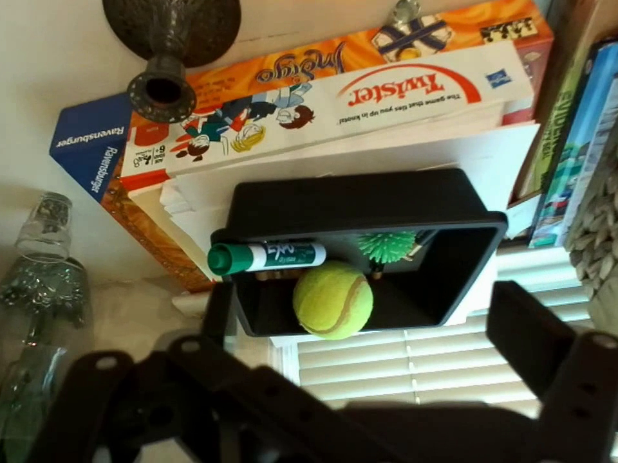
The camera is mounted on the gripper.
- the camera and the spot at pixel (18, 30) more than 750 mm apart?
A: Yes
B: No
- B: No
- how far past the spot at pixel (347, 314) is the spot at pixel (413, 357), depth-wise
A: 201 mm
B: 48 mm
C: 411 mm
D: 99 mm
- A: 201 mm
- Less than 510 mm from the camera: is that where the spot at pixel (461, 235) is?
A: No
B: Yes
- B: Yes
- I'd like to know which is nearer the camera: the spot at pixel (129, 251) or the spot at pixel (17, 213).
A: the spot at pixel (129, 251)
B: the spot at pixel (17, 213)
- B: the spot at pixel (17, 213)
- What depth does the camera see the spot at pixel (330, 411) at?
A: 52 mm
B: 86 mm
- B: 86 mm
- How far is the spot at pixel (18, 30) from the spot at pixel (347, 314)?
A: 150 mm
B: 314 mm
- B: 314 mm
